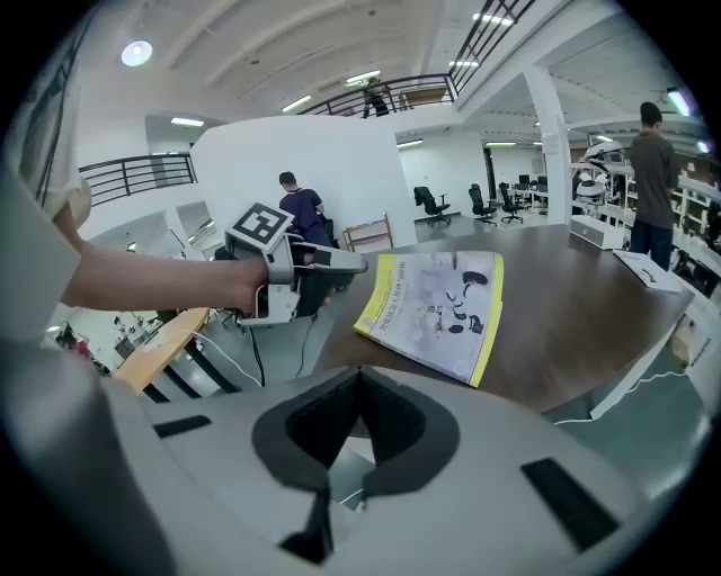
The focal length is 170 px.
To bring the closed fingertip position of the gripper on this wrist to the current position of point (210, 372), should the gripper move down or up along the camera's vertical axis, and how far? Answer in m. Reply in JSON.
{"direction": "down", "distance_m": 0.659}

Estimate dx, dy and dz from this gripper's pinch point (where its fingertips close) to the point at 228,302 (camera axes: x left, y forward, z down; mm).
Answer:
(155, 73, -31)

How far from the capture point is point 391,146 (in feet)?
6.628

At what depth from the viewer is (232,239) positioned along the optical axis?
7.19 inches

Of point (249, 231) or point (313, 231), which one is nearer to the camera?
point (249, 231)

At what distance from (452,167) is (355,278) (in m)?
5.386

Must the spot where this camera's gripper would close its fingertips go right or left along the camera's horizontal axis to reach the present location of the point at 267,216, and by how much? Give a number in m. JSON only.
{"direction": "left", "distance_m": 0.109}

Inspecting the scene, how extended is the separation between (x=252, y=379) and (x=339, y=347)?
1538mm

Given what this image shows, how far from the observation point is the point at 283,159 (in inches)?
87.71

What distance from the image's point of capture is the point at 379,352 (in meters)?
0.307

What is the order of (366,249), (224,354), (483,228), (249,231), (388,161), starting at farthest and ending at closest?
(483,228) → (366,249) → (388,161) → (224,354) → (249,231)

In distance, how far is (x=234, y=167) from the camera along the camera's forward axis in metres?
2.333

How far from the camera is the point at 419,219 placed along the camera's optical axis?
185.33 inches

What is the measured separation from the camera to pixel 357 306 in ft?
1.535

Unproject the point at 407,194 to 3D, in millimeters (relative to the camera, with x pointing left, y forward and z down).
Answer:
(-707, 2301, -1338)

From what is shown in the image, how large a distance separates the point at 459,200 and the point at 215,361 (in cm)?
641.1

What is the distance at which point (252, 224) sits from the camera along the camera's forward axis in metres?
0.182

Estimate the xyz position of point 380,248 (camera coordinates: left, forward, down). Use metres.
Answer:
(-0.333, 2.690, -0.582)

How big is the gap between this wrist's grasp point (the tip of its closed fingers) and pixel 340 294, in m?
2.133

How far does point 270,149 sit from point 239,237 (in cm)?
321.5

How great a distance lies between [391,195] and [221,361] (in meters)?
3.184

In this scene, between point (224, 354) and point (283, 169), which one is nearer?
point (224, 354)

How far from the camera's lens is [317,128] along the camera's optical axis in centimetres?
198.1

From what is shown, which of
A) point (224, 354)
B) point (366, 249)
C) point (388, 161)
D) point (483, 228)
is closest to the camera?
point (224, 354)

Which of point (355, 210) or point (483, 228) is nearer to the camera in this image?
point (355, 210)

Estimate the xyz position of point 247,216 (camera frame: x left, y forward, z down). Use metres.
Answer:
(0.141, 0.183, -0.085)

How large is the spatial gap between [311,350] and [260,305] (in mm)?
1433
